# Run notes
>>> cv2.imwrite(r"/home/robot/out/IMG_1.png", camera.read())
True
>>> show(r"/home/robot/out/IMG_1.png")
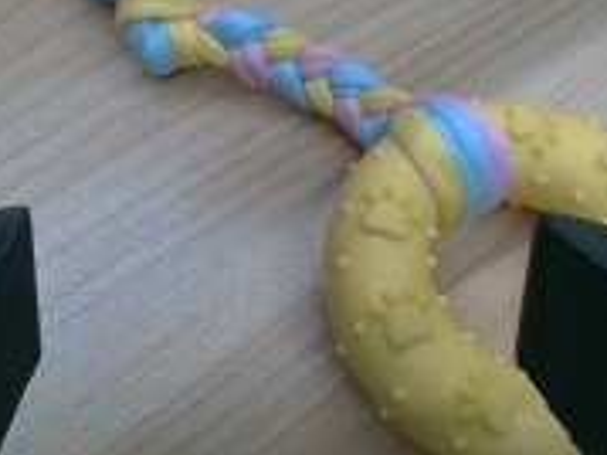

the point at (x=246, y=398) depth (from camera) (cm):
13.5
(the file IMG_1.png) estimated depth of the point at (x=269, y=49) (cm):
15.0
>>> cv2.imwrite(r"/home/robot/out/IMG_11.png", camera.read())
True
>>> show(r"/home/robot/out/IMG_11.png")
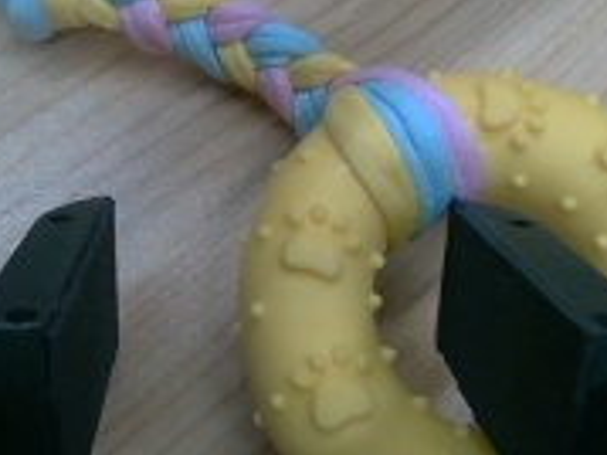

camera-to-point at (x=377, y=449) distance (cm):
9.0
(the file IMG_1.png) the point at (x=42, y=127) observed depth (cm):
15.4
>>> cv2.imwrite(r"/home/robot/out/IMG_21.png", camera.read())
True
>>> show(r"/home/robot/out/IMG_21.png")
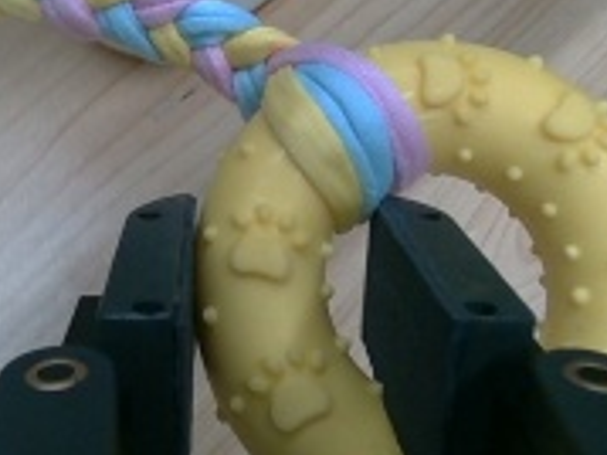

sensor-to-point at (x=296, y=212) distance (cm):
9.2
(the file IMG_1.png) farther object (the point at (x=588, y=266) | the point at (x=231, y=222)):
point at (x=231, y=222)
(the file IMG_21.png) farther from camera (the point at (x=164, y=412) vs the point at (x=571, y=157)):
point at (x=571, y=157)
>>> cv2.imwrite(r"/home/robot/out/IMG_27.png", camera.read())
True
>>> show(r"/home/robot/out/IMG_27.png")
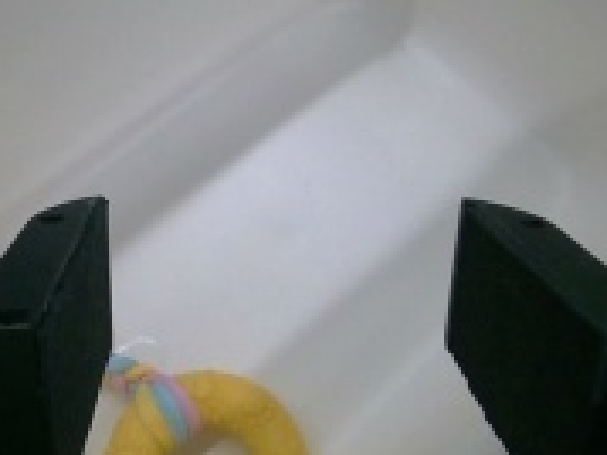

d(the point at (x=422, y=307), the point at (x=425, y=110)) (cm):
9.2
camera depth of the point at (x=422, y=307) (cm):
30.0
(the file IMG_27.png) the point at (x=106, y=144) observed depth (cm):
29.9
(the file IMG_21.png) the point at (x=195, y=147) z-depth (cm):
22.4
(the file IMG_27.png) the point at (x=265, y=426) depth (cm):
25.1
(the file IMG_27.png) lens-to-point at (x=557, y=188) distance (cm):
32.8
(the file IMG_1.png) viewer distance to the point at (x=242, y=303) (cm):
14.3
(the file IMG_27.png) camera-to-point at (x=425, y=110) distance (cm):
33.8
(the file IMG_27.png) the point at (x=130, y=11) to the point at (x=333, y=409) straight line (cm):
16.5
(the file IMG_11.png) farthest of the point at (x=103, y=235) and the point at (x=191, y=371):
point at (x=191, y=371)
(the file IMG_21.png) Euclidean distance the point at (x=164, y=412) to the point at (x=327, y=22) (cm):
19.3
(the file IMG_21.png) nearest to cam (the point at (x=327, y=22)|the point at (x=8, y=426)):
point at (x=8, y=426)
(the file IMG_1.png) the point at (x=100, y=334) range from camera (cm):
13.7
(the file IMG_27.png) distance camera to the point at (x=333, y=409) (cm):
27.8
